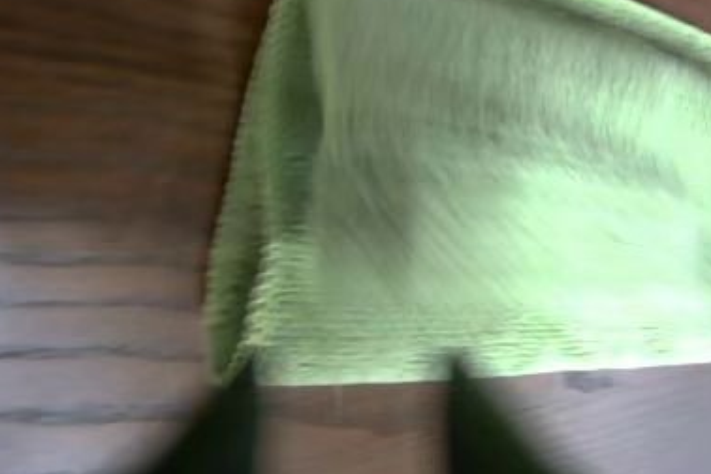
Q1. Would the gripper still be short of the cloth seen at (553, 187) after advancing 150 mm in the direction it points?
A) Yes
B) No
A1. B

Q2. Lateral shift needed to align the end effector with the cloth?
A) 67 mm to the left
B) 67 mm to the right
A2. B

